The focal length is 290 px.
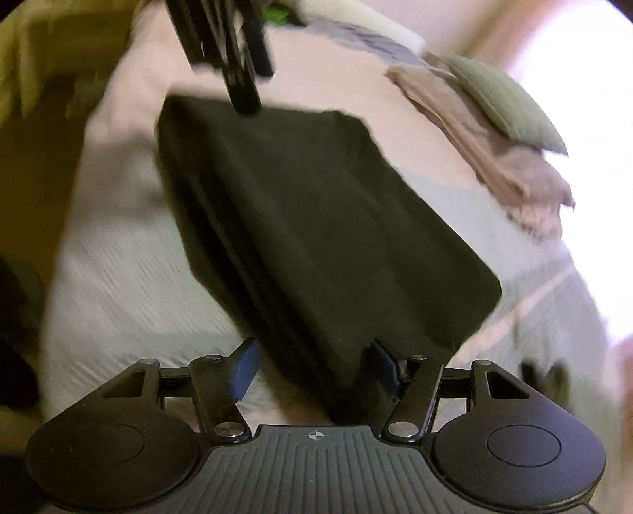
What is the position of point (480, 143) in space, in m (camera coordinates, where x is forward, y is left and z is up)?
(0.713, -0.491, 0.389)

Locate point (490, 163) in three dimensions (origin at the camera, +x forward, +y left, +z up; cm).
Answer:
(68.6, -49.8, 31.7)

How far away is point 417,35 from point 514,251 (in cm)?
196.9

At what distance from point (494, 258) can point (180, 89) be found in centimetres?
61.8

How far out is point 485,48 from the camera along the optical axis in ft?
4.479

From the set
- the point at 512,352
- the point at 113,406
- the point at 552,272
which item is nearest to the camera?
the point at 113,406

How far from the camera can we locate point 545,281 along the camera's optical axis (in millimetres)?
606

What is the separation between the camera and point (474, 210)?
591 mm

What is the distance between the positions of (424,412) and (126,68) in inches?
23.92

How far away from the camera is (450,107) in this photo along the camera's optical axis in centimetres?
77.1

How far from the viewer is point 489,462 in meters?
0.043

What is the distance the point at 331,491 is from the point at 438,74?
1.177 metres

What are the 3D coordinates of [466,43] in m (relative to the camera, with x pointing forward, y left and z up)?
(1.495, -1.149, 1.742)

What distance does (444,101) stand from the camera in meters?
0.782

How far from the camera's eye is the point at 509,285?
479mm

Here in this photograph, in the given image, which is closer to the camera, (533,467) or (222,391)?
(533,467)

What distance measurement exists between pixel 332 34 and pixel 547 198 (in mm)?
1324

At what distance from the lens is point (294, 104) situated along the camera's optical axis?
1.598 feet

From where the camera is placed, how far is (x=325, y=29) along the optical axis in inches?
46.84

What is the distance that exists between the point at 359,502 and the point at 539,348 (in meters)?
0.568

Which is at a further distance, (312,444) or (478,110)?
(478,110)

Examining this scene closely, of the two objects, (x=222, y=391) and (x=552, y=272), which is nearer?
(x=222, y=391)

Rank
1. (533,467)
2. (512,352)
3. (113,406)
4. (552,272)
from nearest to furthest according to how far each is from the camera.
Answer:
(533,467) → (113,406) → (512,352) → (552,272)
